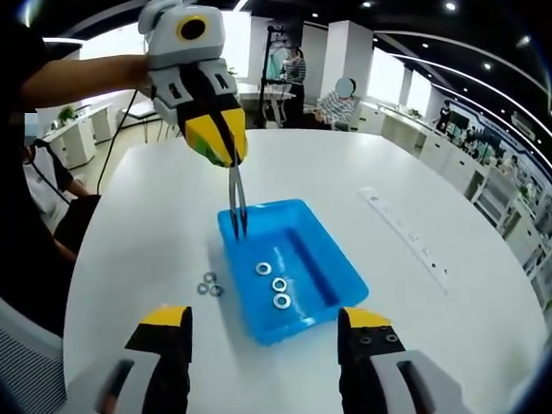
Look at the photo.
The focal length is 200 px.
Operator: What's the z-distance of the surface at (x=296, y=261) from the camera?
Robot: 0.263 m
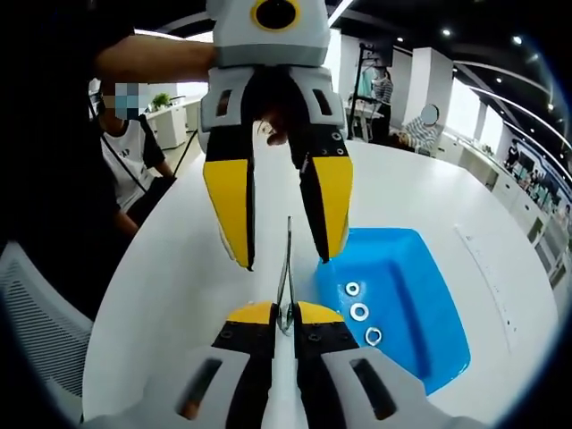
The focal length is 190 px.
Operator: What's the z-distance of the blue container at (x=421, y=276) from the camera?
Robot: 0.159 m
